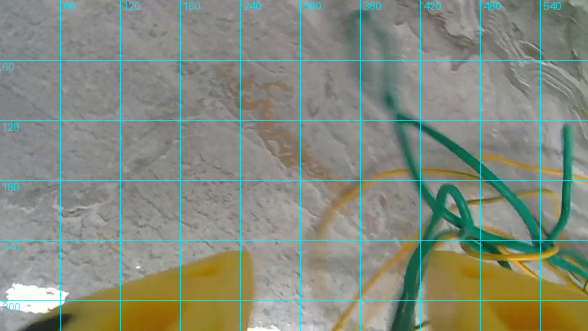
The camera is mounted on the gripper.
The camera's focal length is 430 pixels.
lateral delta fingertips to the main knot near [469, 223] It comes to 5.6 cm to the right.
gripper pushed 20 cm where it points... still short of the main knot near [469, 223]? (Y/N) N
